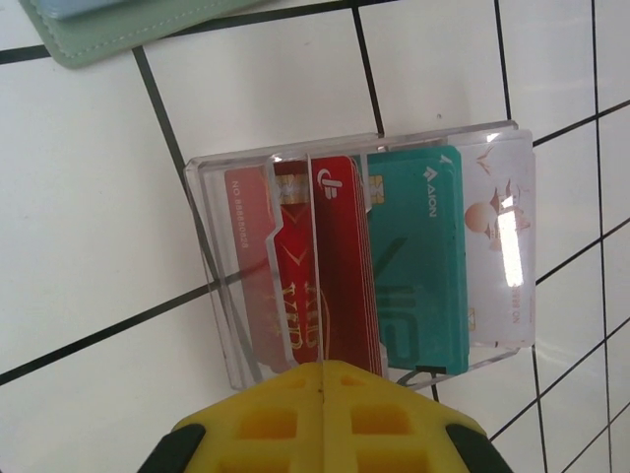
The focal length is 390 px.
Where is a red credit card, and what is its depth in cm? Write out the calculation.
Pixel: (345, 260)
Edges: (318, 269), (371, 264)
Apparent size = sqrt((371 - 318)^2 + (269 - 264)^2) = 53 px
Actual size: about 1.9 cm
Depth = focal length * actual size / apparent size = 390 * 1.9 / 53 = 14.0 cm
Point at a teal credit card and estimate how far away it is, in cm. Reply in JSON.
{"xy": [416, 191], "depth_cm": 14.4}
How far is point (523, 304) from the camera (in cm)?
16.4
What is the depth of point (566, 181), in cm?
28.2
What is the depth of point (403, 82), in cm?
19.9
